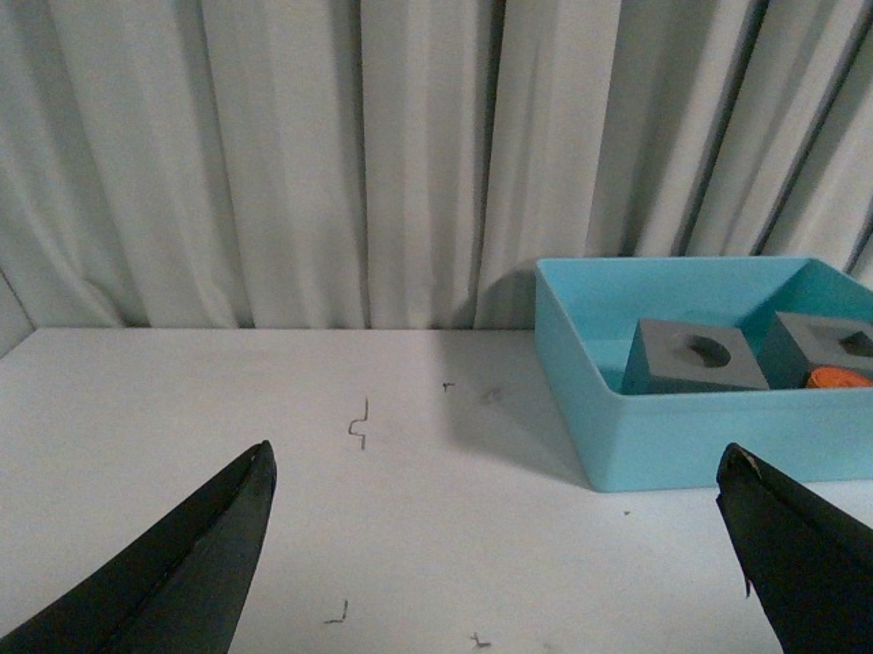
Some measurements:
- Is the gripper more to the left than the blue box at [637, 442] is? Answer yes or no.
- Yes
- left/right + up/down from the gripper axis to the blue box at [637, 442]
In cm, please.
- Right by 13.9 cm, down by 19.7 cm
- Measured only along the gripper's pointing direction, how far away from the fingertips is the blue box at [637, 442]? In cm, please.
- 22.7 cm
